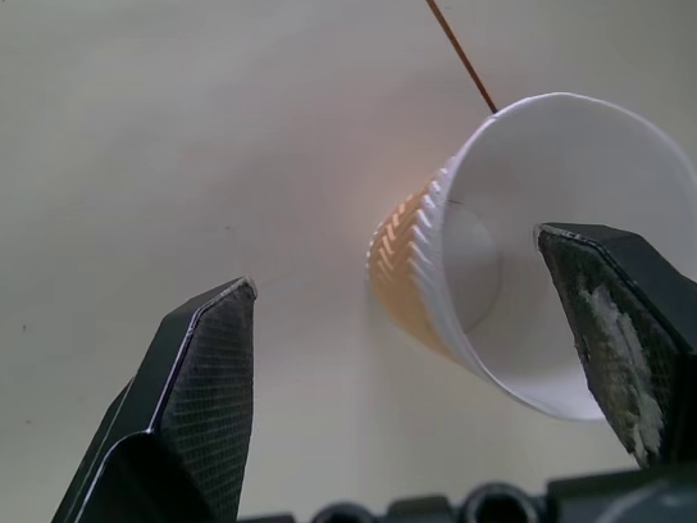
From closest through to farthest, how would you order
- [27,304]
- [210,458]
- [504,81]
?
[210,458], [27,304], [504,81]

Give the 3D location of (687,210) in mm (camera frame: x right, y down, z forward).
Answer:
(85, -13, 128)

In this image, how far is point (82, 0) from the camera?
0.159 metres

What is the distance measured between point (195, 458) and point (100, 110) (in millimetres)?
133

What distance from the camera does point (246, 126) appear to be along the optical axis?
0.173 meters

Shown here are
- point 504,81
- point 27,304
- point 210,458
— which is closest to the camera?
point 210,458

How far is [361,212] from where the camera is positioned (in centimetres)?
18.5

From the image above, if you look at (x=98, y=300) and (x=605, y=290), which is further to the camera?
(x=98, y=300)

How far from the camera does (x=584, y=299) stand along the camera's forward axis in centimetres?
8.4

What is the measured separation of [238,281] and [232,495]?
0.039 meters

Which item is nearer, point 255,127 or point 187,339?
point 187,339

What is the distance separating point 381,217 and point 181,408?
0.429ft

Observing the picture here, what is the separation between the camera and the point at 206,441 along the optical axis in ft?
0.235

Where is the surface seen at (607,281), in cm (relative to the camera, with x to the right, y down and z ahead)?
(3.8, 0.3, 7.5)

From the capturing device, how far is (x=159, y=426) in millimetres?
61

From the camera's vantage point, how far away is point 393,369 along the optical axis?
0.603ft

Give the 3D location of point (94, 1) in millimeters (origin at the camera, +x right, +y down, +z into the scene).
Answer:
(-83, -85, 159)

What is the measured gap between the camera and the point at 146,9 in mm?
164

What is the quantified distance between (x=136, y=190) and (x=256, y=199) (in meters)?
0.039

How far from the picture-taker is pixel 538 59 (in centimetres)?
21.0

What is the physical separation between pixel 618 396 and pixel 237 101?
145 millimetres

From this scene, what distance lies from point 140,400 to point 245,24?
15.0cm

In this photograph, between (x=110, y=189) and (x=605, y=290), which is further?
(x=110, y=189)
